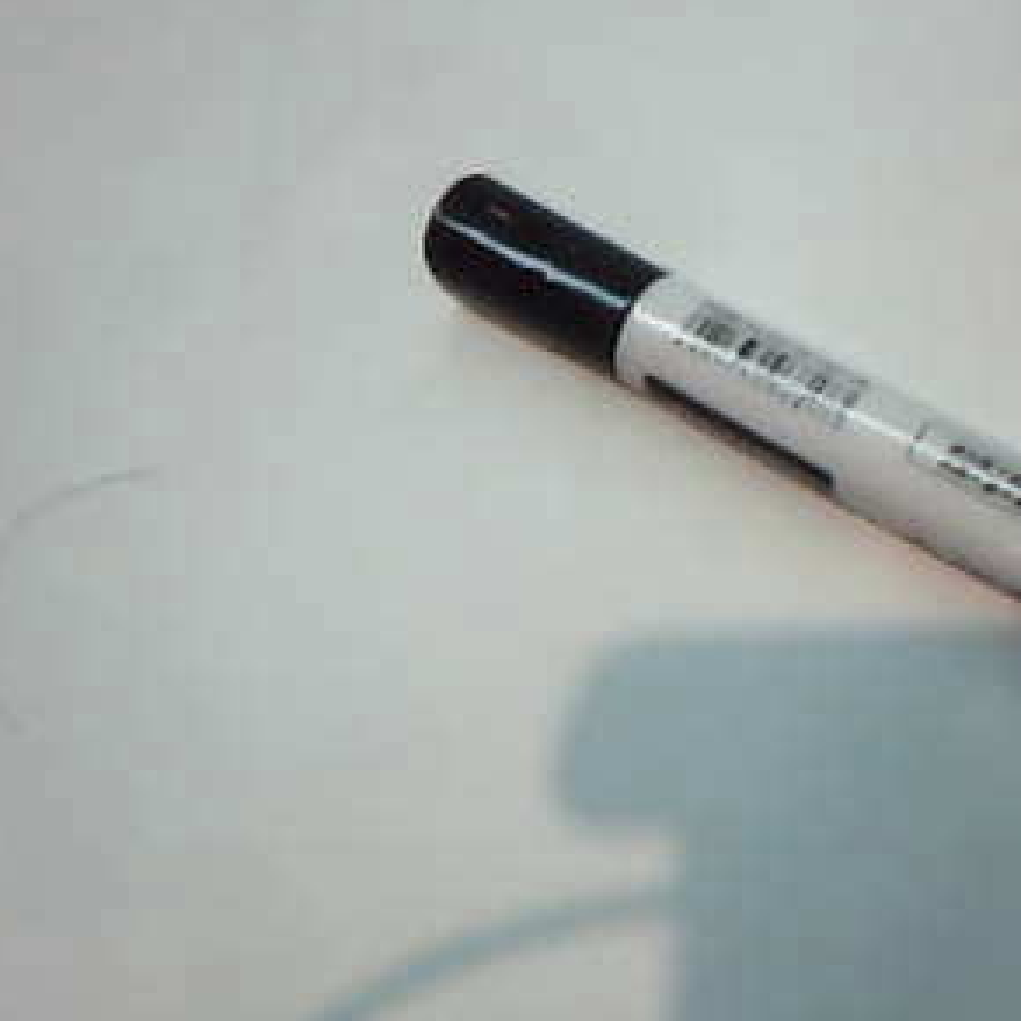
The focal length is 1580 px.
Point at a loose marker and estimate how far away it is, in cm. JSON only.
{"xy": [966, 493], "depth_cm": 18.1}
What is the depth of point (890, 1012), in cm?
19.3
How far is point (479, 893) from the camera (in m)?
0.209
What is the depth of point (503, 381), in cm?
21.3
